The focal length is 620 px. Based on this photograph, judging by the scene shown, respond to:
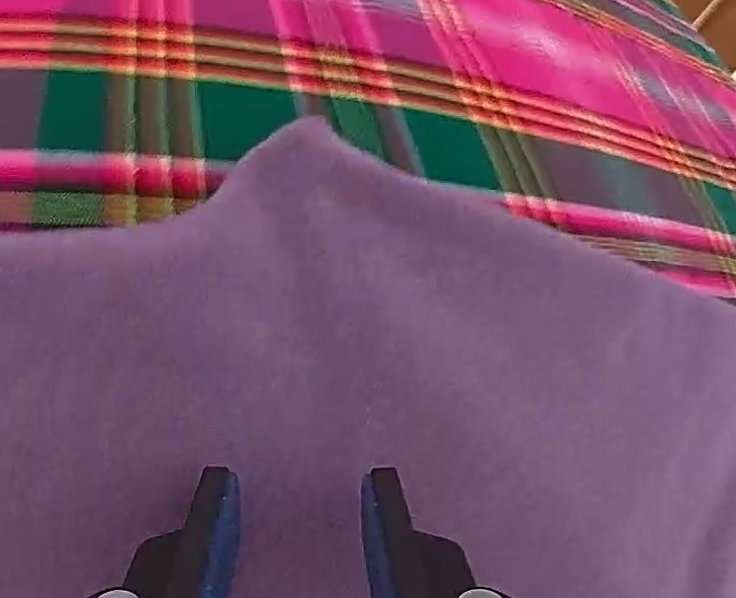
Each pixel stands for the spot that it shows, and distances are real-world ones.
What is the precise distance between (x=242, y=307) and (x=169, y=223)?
0.027m

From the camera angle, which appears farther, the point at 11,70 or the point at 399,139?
the point at 399,139

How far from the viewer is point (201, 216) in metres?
0.143

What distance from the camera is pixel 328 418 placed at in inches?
5.31

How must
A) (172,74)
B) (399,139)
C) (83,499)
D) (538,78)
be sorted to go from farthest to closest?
(538,78) → (399,139) → (172,74) → (83,499)

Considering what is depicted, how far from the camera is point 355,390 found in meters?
0.140

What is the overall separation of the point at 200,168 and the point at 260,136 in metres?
0.025

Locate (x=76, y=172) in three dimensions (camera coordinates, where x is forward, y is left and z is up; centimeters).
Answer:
(15.4, 7.9, 3.5)

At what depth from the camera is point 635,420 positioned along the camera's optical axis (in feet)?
0.567

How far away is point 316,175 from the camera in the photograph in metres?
0.158

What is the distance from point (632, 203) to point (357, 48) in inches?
5.46

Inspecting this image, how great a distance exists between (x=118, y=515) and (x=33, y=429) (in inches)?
0.93

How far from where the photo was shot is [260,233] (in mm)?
146

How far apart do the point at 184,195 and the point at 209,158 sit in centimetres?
1.7

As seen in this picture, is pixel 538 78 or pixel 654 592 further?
pixel 538 78

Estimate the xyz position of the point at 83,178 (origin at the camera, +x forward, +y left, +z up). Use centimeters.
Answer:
(15.4, 7.6, 3.3)

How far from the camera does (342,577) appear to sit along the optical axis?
0.121 m

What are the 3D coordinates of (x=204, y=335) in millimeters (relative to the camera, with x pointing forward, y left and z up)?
(130, 35, -8)

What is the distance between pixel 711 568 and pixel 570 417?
0.076 meters

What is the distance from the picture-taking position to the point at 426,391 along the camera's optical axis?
14.7cm

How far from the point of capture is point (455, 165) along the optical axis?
8.66 inches

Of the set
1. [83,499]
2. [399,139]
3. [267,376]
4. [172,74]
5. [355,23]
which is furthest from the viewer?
[355,23]

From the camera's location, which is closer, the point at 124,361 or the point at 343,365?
the point at 124,361
